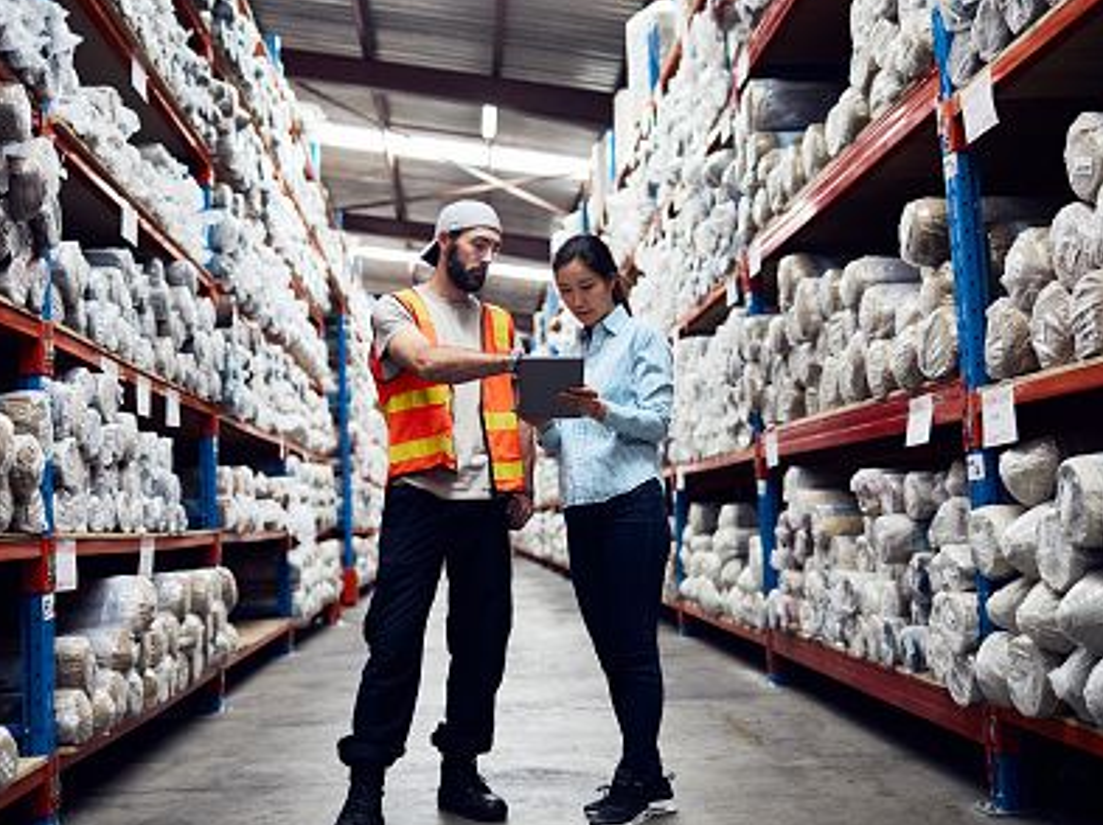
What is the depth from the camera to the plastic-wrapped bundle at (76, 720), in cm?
368.4
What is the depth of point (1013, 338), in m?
3.166
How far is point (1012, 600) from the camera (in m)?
3.117
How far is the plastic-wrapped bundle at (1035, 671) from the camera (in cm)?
298.8
